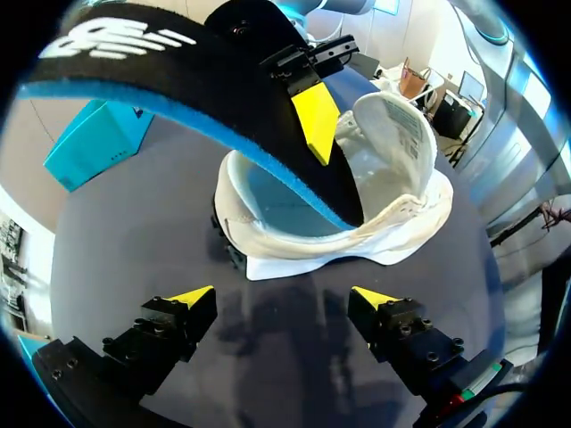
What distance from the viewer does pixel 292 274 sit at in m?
0.187

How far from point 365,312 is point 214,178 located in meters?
0.240

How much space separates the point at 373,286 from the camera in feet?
0.593

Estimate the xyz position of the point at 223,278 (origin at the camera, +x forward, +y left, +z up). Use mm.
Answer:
(187, 64, -64)

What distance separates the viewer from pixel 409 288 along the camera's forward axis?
17.6cm

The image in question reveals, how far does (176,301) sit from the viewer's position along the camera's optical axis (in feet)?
0.243

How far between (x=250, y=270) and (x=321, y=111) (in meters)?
0.151

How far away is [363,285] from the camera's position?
0.182 m

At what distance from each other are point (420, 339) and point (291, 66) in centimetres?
17.1

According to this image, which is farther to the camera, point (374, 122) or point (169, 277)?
point (169, 277)

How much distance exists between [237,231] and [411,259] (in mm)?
207

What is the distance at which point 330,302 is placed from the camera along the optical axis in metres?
0.176

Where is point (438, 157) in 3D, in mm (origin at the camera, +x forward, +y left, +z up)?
(282, -325, 128)

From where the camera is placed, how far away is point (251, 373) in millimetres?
140

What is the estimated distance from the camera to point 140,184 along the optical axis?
0.817 feet

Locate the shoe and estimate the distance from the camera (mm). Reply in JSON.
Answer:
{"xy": [392, 215], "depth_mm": 112}

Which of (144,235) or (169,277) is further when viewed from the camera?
(144,235)

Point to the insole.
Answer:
(178, 80)

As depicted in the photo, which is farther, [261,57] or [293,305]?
[293,305]
